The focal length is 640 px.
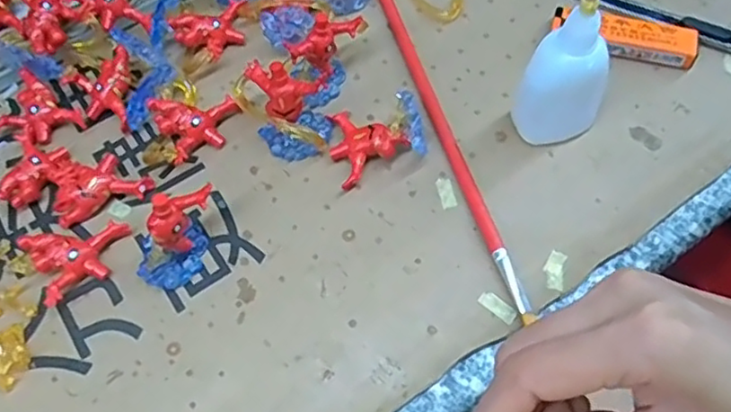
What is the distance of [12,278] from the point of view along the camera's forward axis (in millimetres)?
313

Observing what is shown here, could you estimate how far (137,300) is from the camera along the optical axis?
307mm

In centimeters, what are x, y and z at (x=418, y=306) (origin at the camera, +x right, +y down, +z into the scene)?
(2.5, 4.8, 30.3)

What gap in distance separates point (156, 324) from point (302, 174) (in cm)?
10.4

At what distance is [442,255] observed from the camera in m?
0.315

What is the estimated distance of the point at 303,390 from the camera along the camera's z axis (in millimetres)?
285

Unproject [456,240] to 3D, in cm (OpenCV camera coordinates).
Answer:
(4.6, 1.7, 31.9)

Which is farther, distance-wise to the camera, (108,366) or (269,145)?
(269,145)

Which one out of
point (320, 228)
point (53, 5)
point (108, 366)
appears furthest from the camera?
point (53, 5)

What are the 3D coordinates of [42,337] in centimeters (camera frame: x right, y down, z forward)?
(-15.2, 6.2, 29.9)

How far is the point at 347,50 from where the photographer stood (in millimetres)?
381

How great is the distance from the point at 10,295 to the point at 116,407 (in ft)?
0.263

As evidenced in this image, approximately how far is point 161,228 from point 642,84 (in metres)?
0.271

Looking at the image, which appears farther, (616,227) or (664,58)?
(664,58)

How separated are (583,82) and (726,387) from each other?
0.509 feet

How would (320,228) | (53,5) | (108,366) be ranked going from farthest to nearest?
(53,5) → (320,228) → (108,366)

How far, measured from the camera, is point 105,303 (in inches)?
12.07

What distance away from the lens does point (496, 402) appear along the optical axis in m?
0.207

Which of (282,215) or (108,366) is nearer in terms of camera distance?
(108,366)

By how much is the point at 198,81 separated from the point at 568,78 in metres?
0.205

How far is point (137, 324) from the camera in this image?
30.1cm

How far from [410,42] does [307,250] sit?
14.3 centimetres

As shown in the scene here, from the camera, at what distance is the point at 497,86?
36.3cm
